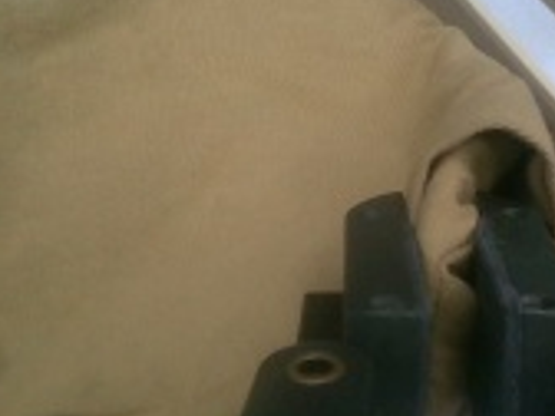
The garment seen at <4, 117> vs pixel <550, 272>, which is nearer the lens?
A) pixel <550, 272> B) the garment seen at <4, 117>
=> A
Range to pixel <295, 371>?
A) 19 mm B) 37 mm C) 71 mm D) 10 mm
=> C
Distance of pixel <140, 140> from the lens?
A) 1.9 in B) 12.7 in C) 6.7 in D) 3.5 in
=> C
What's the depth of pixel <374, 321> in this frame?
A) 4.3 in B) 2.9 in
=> B
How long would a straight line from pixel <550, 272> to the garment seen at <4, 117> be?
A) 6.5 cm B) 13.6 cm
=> B
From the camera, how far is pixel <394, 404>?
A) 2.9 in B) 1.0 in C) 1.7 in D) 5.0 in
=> A
